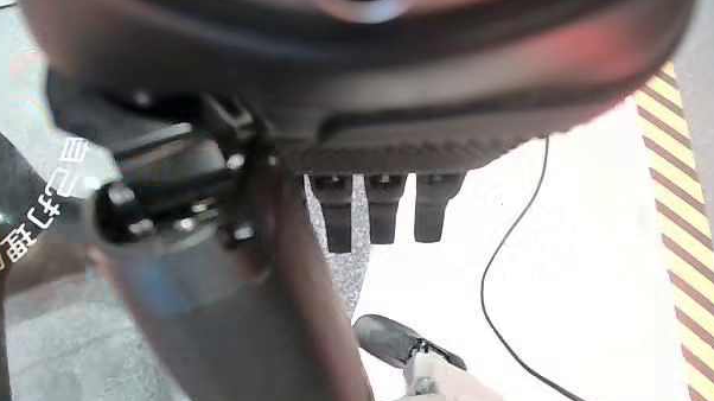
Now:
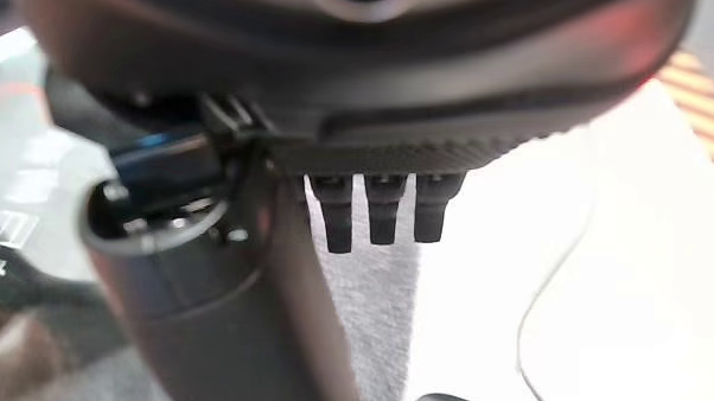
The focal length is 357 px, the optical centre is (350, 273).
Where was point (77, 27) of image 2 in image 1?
on the gripper
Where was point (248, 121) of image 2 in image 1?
on the gripper
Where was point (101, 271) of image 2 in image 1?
on the gripper
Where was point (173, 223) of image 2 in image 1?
on the gripper
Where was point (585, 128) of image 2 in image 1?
hidden
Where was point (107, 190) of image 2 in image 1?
on the gripper
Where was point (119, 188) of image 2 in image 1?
on the gripper
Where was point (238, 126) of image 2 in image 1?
on the gripper
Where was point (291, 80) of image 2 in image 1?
on the gripper
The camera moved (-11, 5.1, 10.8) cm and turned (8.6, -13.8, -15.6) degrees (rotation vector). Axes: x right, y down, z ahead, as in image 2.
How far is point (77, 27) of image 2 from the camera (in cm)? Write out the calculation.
Same point in image 1: it moves with the camera, so can't triangulate
Estimated depth ≈ 4.2 cm
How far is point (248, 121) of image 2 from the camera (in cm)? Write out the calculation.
Same point in image 1: it moves with the camera, so can't triangulate
Estimated depth ≈ 5.3 cm
